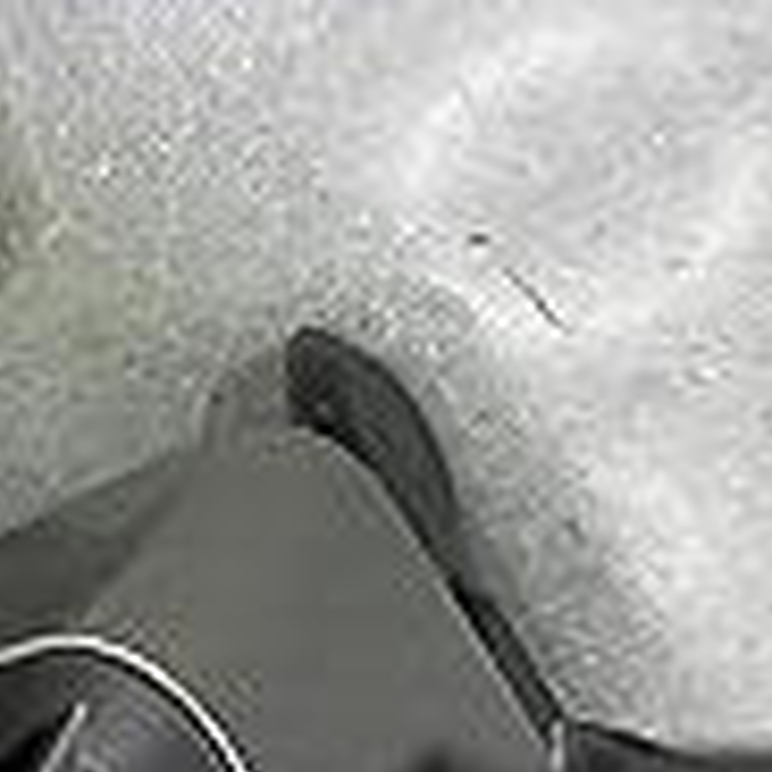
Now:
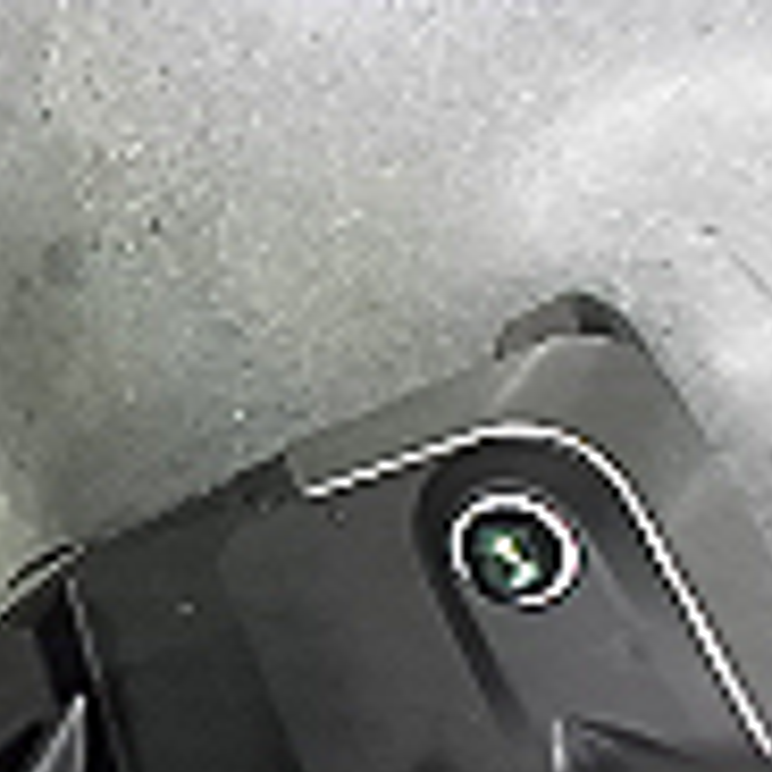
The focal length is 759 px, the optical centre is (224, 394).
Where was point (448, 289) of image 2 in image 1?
[183, 319]
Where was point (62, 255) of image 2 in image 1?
out of view
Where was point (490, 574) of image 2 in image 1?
out of view
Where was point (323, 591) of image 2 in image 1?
out of view
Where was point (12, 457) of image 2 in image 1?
out of view
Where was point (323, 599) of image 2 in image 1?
out of view
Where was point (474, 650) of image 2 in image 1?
out of view
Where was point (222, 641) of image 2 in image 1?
out of view
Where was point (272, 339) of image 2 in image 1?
out of view
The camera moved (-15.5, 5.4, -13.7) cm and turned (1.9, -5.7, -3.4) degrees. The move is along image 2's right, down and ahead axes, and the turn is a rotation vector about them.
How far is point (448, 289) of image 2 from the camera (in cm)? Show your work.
Same point in image 1: (183, 319)
Lens distortion: small
Corrected for the turn = (183, 319) rotated by (-1.9, 5.7, 3.4) degrees = (262, 344)
Disparity in x = 262 - 448 = -186 px
Pixels from centre = 262 - 224 = 38 px
Depth = (focal length × move right - pixels from centre × move ahead) / disparity = (759 × (-15.5) - 38 × (-13.7)) / (-186) = (-11764.5 - (-520.6)) / (-186) = -11243.9 / (-186) = 60.5 cm
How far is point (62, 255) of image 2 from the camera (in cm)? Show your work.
Same point in image 1: out of view, so can't triangulate
Depth ≈ 80.3 cm
